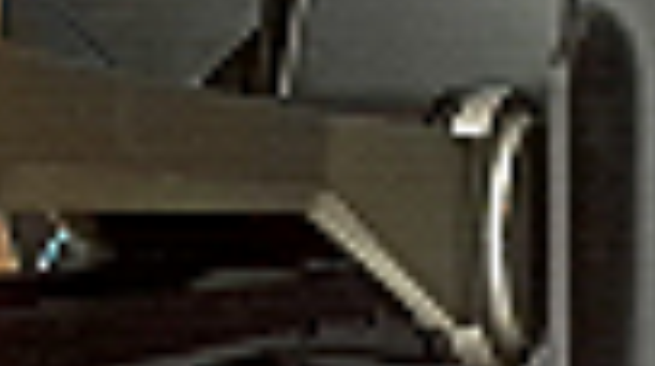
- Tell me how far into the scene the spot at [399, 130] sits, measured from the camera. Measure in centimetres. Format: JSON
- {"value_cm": 30.7}
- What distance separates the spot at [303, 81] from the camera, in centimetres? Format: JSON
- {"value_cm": 52.2}
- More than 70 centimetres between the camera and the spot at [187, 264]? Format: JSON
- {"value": false}
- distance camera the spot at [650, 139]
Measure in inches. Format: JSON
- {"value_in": 14.9}
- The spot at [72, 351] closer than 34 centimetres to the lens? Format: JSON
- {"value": true}
